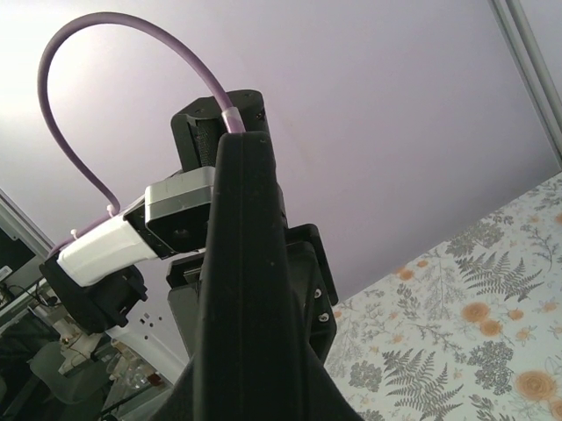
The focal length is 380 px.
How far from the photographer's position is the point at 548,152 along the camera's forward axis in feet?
2.70

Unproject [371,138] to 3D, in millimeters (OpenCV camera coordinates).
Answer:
(181, -146, 777)

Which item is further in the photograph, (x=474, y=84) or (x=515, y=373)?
(x=474, y=84)

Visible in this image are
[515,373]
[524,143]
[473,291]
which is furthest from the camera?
[524,143]

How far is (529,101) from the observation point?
0.78 metres

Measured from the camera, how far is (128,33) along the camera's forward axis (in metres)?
0.67

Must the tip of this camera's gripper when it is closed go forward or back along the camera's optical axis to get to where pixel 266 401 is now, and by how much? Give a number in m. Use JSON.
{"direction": "back", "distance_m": 0.043}

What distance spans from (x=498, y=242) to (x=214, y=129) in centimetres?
65.0

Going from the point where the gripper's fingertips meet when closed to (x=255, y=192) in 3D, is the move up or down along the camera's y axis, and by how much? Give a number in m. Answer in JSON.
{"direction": "up", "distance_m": 0.039}

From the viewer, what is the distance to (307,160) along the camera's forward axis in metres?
0.78

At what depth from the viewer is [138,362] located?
3.547ft

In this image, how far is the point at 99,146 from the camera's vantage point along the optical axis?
2.399ft

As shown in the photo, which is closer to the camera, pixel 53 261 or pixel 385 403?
pixel 53 261

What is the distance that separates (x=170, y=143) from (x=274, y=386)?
29.16 inches

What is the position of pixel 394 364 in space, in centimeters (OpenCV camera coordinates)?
(18.4, 25.2, 62.8)

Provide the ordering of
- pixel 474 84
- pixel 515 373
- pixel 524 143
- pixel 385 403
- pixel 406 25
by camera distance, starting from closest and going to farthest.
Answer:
pixel 515 373 → pixel 385 403 → pixel 406 25 → pixel 474 84 → pixel 524 143

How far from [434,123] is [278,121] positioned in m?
0.31

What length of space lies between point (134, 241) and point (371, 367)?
475 mm

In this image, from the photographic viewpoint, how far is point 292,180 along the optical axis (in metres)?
0.79

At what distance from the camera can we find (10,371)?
10.308 feet

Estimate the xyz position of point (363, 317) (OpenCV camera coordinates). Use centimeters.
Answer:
(16.1, 21.3, 76.3)

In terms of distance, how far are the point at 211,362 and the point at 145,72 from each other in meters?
0.74

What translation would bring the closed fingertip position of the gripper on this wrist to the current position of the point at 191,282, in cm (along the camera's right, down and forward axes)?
(-4.9, 1.0, 13.2)

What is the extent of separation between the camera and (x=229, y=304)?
62 millimetres

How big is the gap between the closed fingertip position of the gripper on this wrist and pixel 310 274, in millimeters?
114

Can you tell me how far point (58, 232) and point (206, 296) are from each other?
34.30 inches

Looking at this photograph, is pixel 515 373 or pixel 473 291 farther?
pixel 473 291
